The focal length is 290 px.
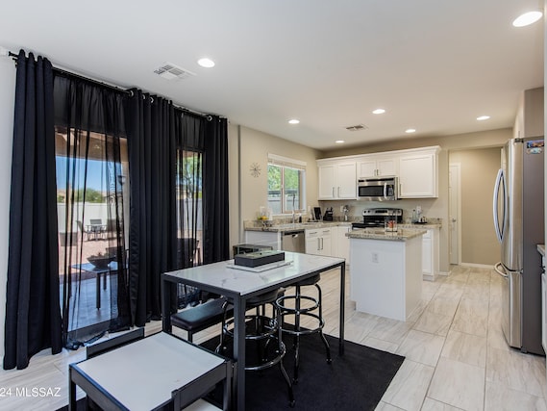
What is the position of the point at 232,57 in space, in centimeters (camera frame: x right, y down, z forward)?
(-35, -126, 252)

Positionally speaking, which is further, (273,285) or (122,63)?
(122,63)

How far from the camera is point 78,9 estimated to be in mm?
1919

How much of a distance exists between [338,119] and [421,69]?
1.67m

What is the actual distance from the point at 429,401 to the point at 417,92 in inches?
115

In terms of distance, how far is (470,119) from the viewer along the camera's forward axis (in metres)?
4.18

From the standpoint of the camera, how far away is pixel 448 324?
306 cm

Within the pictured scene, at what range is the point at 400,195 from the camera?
5449 mm

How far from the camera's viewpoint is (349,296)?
3.82 meters

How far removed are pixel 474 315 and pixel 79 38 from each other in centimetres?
465

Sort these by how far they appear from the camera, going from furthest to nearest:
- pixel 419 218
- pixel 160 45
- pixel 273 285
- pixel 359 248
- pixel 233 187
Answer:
pixel 419 218, pixel 233 187, pixel 359 248, pixel 160 45, pixel 273 285

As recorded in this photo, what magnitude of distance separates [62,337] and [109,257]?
0.76m

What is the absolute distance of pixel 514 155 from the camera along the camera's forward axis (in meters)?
2.44

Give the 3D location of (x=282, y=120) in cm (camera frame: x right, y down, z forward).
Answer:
(14, -126, 437)

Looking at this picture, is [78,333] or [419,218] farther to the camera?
[419,218]

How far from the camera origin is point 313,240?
5.21 m

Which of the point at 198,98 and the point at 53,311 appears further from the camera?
the point at 198,98

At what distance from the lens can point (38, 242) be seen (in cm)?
252

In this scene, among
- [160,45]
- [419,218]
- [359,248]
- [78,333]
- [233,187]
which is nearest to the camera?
[160,45]

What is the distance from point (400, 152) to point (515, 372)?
399cm

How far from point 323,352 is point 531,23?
9.57 ft

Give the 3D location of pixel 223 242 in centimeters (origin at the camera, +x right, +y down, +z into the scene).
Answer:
(-69, 51, 417)

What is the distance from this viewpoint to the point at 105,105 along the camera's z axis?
3.03m
